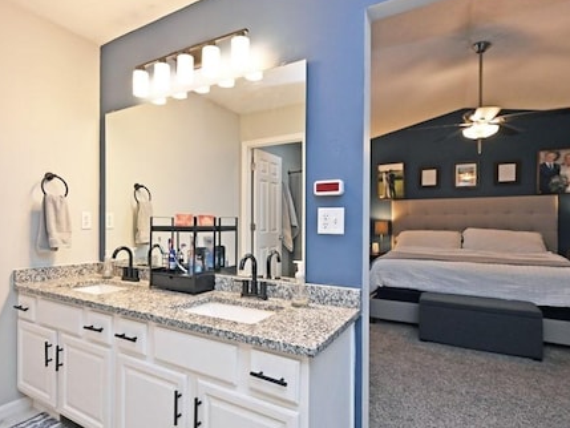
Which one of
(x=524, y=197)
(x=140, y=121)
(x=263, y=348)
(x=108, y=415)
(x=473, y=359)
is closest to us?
(x=263, y=348)

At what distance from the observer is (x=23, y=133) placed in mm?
1954

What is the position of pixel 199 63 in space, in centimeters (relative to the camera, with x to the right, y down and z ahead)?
(-53, -91, 207)

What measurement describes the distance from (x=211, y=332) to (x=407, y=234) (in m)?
5.12

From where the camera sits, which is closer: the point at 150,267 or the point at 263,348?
the point at 263,348

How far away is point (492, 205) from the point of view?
5.76m

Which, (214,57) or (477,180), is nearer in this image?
(214,57)

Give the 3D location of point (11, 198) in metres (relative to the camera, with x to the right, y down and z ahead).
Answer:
(-1.65, -0.09, 1.89)

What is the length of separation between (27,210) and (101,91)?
1.02 metres

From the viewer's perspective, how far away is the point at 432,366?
3017mm

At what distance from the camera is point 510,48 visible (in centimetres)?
336

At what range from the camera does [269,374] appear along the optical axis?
1172mm

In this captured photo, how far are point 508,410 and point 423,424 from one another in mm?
639

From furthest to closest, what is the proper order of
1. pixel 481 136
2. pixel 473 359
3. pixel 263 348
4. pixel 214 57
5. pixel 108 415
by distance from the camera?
pixel 481 136 → pixel 473 359 → pixel 214 57 → pixel 108 415 → pixel 263 348

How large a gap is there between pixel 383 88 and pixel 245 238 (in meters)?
2.77

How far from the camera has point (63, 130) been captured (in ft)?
7.16

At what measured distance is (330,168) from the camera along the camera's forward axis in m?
1.65

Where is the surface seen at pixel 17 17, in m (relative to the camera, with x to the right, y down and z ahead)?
(-1.63, -1.19, 1.95)

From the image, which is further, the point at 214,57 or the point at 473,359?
the point at 473,359

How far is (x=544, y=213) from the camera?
17.9 ft

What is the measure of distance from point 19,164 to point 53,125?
0.35m

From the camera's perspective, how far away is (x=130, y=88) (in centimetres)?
231

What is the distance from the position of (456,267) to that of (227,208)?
2889mm
